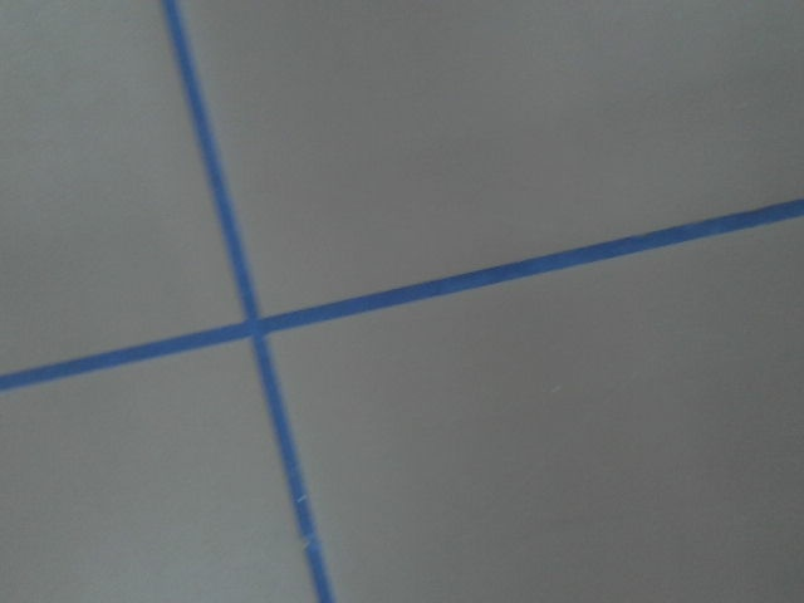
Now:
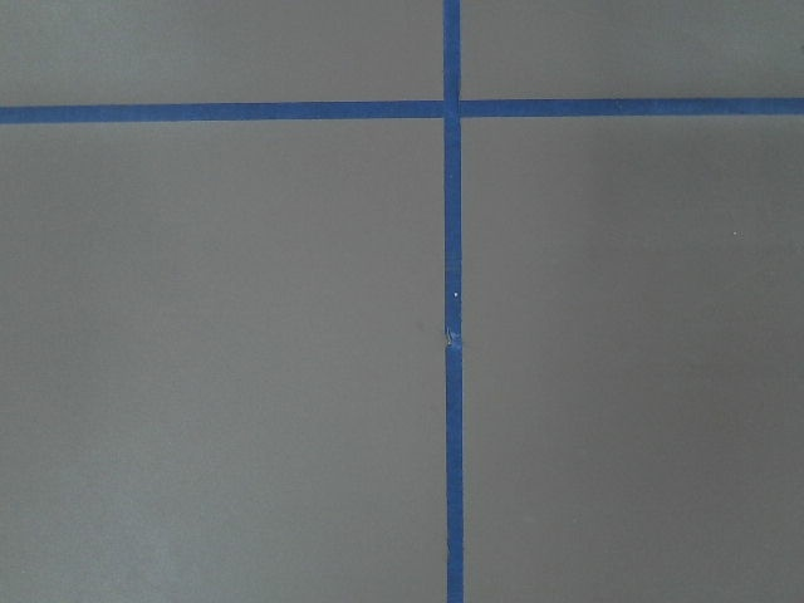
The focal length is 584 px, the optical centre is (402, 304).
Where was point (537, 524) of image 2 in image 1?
out of view
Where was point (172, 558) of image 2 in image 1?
out of view
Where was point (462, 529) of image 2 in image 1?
out of view
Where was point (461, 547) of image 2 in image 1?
out of view
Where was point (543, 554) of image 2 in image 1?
out of view
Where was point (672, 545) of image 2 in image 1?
out of view
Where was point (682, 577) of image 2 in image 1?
out of view
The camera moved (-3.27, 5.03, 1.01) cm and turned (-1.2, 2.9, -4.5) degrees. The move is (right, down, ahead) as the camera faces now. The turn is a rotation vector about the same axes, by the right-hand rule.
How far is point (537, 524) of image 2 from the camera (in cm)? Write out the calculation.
Same point in image 1: out of view, so can't triangulate
Estimated depth: about 35.7 cm
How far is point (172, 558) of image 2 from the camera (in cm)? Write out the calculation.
Same point in image 1: out of view, so can't triangulate
Estimated depth: about 36.1 cm
